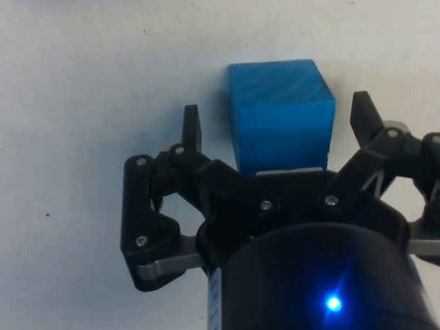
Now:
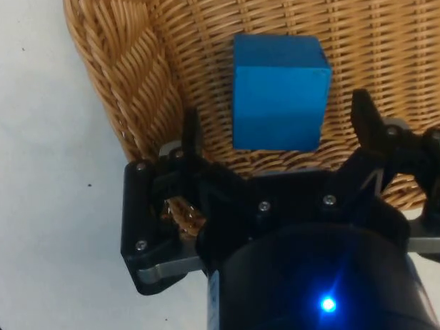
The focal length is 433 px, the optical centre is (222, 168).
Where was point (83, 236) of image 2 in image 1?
out of view
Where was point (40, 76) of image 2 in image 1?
out of view
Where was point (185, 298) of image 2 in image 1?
[72, 178]
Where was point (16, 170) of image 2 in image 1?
out of view
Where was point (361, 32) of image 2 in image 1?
out of view
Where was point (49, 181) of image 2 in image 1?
out of view
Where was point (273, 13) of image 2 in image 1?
out of view
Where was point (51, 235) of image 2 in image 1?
out of view
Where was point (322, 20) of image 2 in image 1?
out of view
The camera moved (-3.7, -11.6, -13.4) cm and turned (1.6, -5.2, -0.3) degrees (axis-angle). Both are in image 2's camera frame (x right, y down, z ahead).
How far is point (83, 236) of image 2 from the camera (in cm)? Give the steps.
Same point in image 1: out of view, so can't triangulate
Estimated depth ≈ 38.3 cm
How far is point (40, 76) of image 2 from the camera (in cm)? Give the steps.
Same point in image 1: out of view, so can't triangulate
Estimated depth ≈ 29.3 cm
